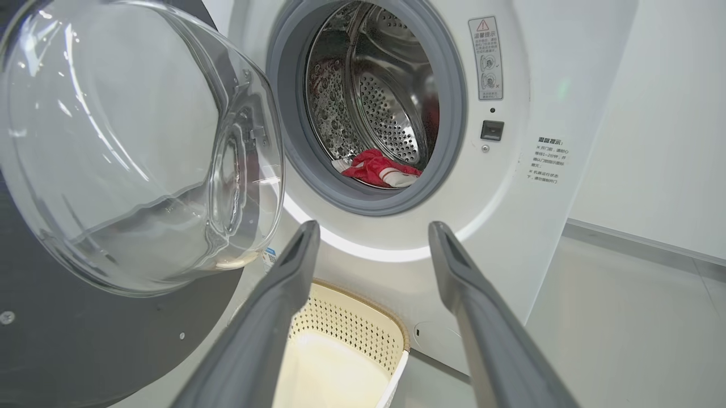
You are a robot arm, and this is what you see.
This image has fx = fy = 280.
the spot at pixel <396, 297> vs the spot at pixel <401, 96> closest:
the spot at pixel <396, 297>
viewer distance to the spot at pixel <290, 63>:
43 cm
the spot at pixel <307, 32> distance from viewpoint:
41 cm
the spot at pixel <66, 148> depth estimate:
17 cm
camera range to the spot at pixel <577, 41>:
22 cm
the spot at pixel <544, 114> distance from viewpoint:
26 cm
